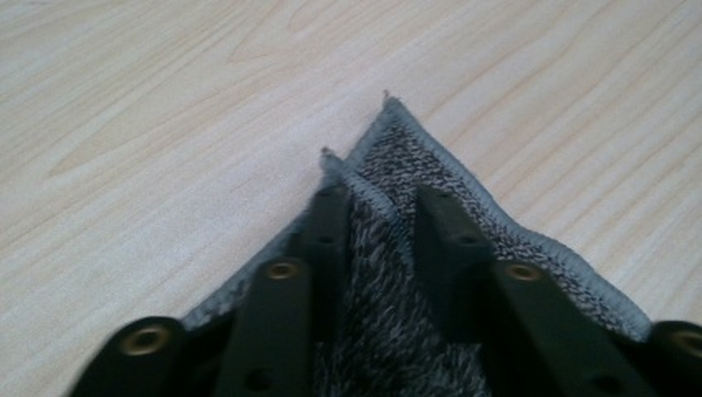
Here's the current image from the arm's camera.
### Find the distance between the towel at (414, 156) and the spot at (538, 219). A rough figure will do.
5 centimeters

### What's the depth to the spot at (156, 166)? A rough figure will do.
12 centimeters

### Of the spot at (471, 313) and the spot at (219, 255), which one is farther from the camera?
The spot at (219, 255)

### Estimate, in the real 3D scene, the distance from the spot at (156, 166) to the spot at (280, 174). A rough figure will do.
4 centimeters

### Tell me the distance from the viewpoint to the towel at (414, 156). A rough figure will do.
11 centimeters

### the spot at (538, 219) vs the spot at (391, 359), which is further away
The spot at (538, 219)

